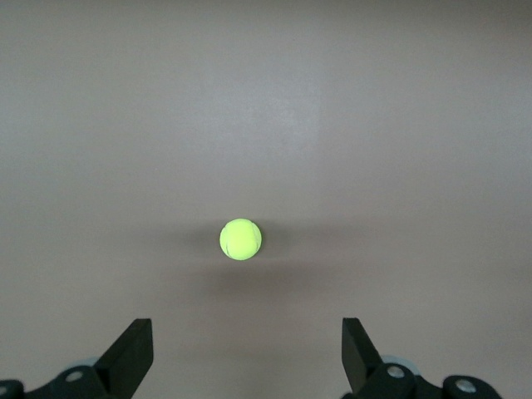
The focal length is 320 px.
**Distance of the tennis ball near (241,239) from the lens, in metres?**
around 0.474 metres

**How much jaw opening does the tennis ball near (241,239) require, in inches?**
around 2.6 inches

